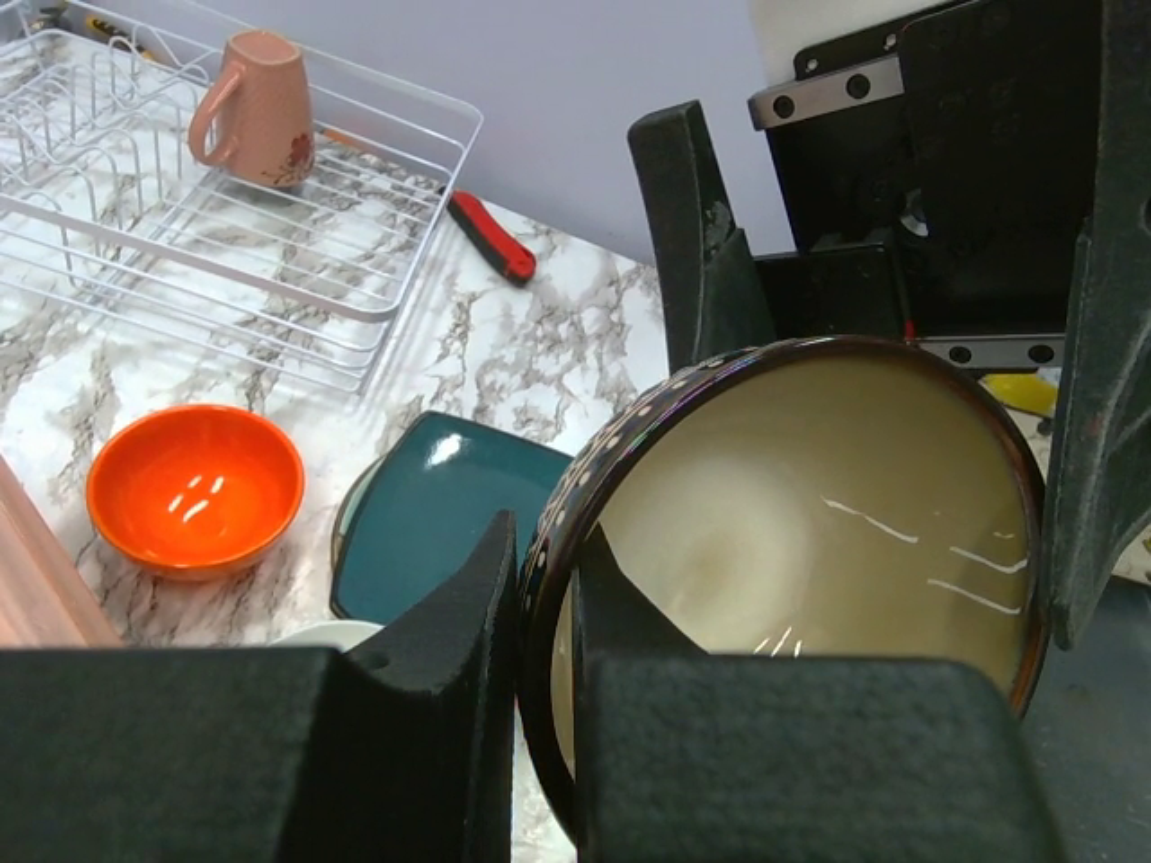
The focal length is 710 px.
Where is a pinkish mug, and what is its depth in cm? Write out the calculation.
Location: (258, 103)
Edges: (237, 177), (294, 43)
Size in pixels = sqrt((294 - 237)^2 + (177 - 43)^2) = 146 px
Physical size: about 12.1 cm
Distance from the camera = focal length * physical size / size in pixels = 710 * 12.1 / 146 = 58.8 cm
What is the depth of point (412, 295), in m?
0.633
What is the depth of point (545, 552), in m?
0.116
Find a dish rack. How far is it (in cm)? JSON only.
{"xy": [241, 247], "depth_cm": 60.1}
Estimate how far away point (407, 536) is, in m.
0.443
